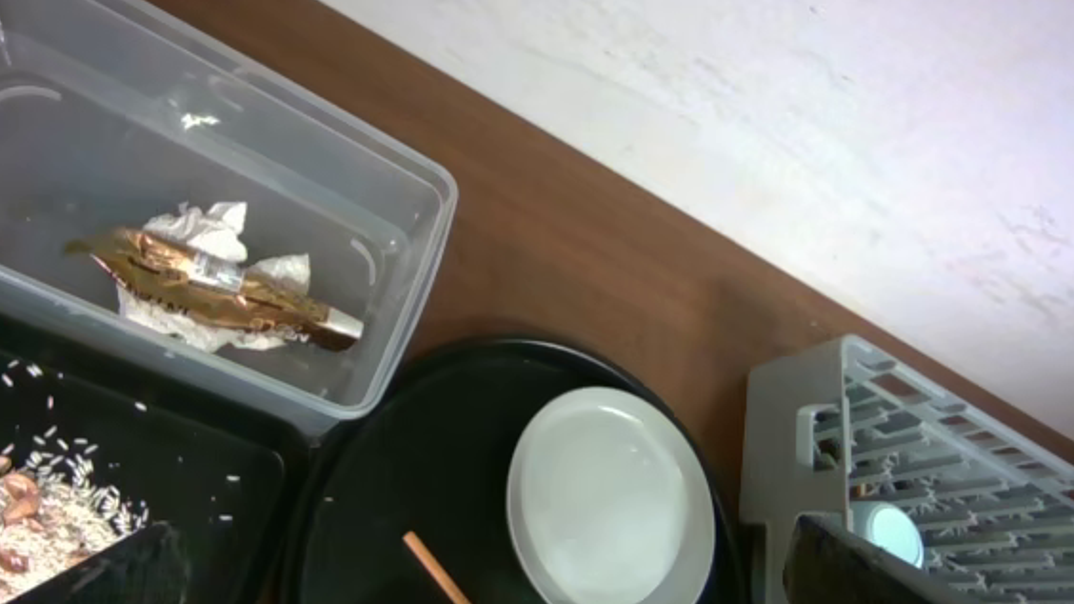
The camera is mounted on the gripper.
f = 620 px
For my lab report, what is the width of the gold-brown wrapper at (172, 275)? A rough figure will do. Roughly 0.04 m.
